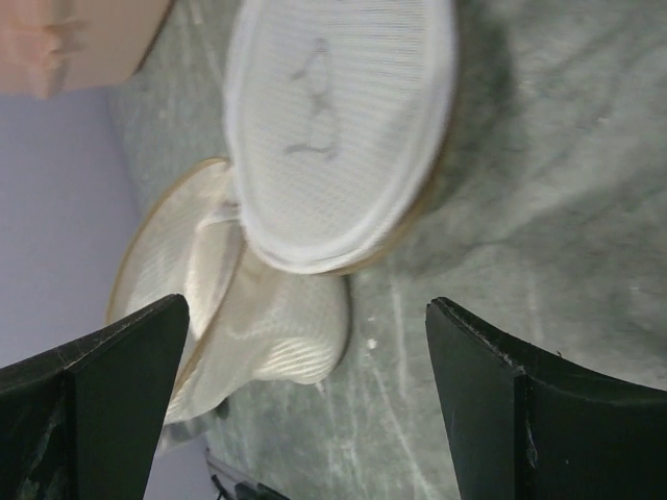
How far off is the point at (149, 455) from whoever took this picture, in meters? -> Maybe 0.115 meters.
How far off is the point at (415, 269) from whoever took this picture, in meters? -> Maybe 0.206 meters.
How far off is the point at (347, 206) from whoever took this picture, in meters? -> Maybe 0.189 meters.
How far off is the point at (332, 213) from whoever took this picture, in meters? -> Maybe 0.195 meters.
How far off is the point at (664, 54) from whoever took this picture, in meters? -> Maybe 0.110 meters.
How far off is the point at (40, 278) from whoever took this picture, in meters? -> Maybe 0.713 meters.
